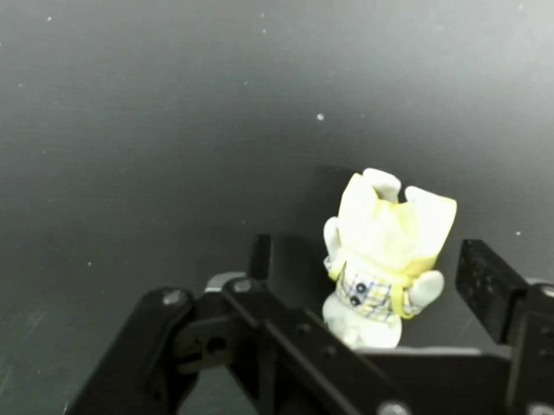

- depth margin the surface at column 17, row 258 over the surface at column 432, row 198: 1.3 in
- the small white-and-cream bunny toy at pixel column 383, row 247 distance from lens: 5.9 in
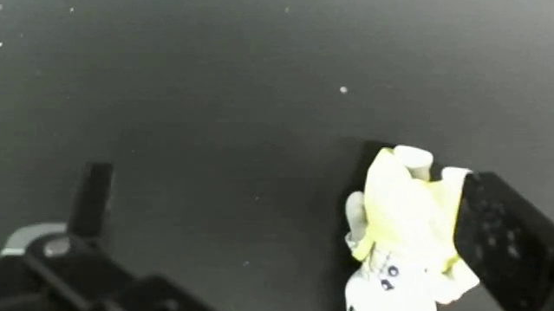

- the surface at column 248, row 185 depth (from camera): 9.6 in
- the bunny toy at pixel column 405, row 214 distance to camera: 8.8 in
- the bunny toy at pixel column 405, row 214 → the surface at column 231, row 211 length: 2.5 in
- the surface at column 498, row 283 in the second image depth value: 6.0 in
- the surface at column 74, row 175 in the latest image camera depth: 9.1 in
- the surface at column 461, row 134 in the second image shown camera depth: 9.7 in
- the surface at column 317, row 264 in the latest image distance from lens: 10.3 in
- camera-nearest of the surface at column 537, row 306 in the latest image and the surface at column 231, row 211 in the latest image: the surface at column 537, row 306 in the latest image
